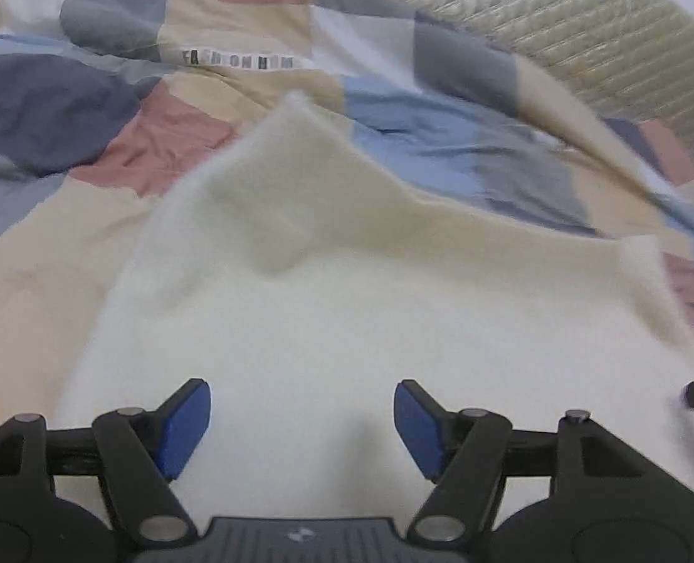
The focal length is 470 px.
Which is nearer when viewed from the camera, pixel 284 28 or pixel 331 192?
pixel 331 192

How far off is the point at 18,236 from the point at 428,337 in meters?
0.282

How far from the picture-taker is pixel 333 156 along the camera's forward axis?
0.255m

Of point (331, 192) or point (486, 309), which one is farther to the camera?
point (486, 309)

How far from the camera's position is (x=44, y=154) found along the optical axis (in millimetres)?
321

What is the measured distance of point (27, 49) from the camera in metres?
0.455

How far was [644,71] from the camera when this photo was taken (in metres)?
1.003

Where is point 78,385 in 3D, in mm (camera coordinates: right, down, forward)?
(-109, 43, 167)

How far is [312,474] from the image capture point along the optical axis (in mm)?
182

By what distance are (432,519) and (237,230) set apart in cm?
21.5

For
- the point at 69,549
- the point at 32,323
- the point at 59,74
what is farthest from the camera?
the point at 59,74

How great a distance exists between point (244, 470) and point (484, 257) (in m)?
0.217

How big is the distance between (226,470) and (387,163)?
1.425 ft

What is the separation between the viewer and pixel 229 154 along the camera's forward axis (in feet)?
0.808

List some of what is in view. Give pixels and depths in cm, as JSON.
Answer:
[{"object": "quilt", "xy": [10, 151], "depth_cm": 30.3}, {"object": "garment", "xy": [341, 288], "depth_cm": 27.8}]

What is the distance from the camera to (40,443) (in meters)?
0.074

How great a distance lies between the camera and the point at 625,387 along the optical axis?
281 mm

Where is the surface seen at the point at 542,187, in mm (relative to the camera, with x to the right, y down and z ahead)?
(255, -120, 566)
